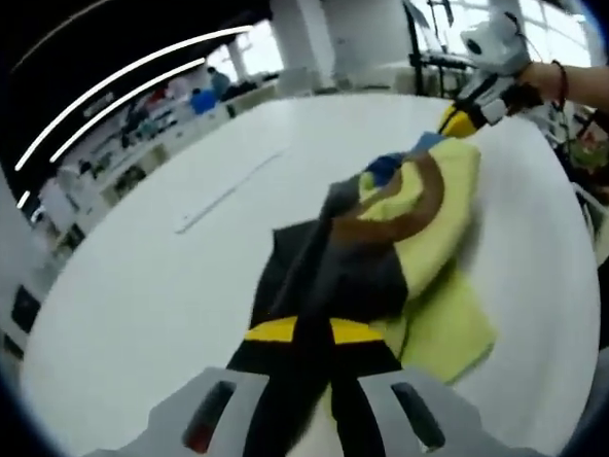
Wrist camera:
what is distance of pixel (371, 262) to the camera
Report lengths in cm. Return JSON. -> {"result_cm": 13.2}
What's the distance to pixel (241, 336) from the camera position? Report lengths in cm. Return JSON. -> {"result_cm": 16.8}
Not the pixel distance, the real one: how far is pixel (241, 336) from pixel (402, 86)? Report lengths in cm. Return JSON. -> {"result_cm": 211.5}
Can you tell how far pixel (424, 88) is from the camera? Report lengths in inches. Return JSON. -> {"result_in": 26.7}
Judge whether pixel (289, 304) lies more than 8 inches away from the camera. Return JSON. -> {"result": false}
